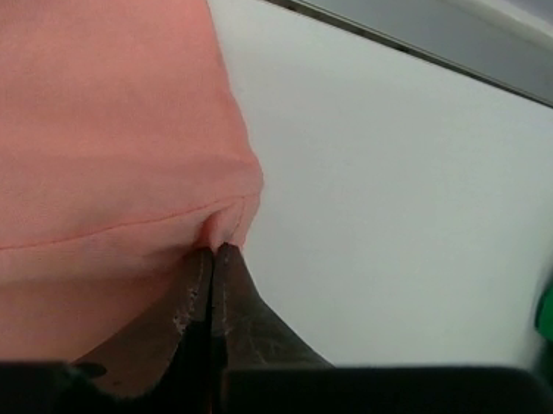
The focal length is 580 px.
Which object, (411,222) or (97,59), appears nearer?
(97,59)

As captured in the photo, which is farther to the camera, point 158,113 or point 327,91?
point 327,91

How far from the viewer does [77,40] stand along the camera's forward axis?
128 millimetres

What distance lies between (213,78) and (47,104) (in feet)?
0.14

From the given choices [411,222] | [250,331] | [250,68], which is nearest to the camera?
[250,331]

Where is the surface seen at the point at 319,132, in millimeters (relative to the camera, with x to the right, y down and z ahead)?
(12, -21, 167)

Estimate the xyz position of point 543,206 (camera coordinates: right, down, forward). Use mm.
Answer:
(98, -1, 221)

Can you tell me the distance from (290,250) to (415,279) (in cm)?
4.9

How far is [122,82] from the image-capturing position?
0.438ft

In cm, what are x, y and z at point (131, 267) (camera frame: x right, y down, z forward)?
(-3.5, 1.4, 13.8)

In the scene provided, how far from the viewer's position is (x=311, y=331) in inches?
6.75

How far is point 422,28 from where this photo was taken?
7.79 inches

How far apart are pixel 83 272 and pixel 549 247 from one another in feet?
0.57

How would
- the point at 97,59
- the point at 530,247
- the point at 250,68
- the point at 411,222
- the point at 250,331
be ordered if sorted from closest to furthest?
1. the point at 250,331
2. the point at 97,59
3. the point at 250,68
4. the point at 411,222
5. the point at 530,247

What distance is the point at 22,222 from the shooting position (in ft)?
0.40

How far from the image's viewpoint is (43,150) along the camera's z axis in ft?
0.40

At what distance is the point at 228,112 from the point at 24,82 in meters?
0.05

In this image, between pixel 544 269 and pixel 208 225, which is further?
pixel 544 269

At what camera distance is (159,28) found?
139mm

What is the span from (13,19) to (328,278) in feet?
0.35

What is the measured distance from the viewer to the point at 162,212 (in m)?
0.14

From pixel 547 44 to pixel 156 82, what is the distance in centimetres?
16.8

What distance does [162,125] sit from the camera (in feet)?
0.46
